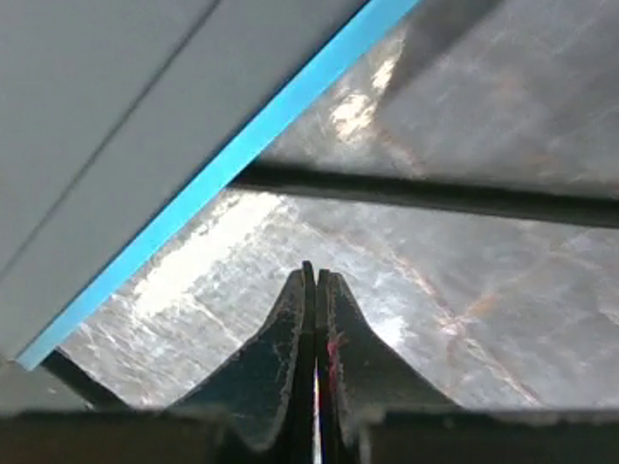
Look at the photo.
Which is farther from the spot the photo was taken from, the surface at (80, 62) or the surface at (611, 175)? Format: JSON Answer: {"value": "surface at (611, 175)"}
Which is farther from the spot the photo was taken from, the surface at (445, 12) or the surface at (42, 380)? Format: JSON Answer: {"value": "surface at (42, 380)"}
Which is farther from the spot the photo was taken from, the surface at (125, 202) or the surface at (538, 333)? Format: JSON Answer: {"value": "surface at (538, 333)"}
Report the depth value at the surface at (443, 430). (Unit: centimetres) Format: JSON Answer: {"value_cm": 3.4}
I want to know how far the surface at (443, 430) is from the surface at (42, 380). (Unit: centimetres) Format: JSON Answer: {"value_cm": 27.6}
